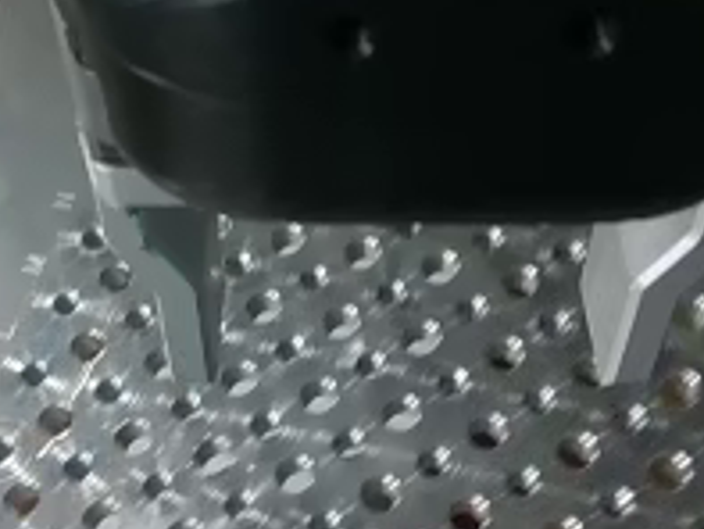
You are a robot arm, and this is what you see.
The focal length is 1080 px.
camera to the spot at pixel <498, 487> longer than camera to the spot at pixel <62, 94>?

No

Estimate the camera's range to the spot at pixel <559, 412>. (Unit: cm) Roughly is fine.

25

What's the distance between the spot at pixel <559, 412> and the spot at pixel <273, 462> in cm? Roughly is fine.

7

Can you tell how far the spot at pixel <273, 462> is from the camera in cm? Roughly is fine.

25

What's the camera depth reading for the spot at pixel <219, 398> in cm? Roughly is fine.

26

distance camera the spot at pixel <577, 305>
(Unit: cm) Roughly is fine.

26

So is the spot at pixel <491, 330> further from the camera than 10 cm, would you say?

Yes

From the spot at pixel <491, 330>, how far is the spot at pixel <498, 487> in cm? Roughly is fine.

4

